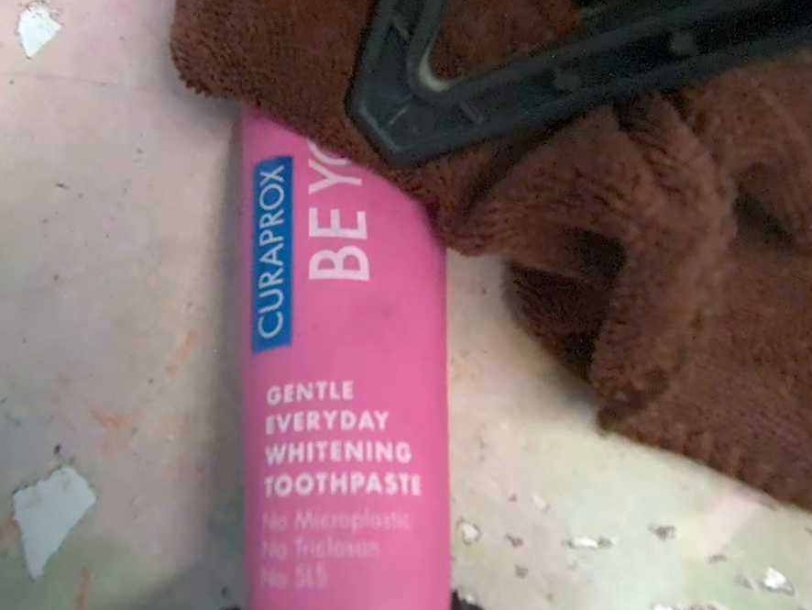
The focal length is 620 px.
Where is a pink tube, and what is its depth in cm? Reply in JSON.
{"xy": [345, 287], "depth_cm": 9.1}
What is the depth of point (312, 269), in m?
0.09
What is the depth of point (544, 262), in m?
0.10
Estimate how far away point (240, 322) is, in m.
0.11
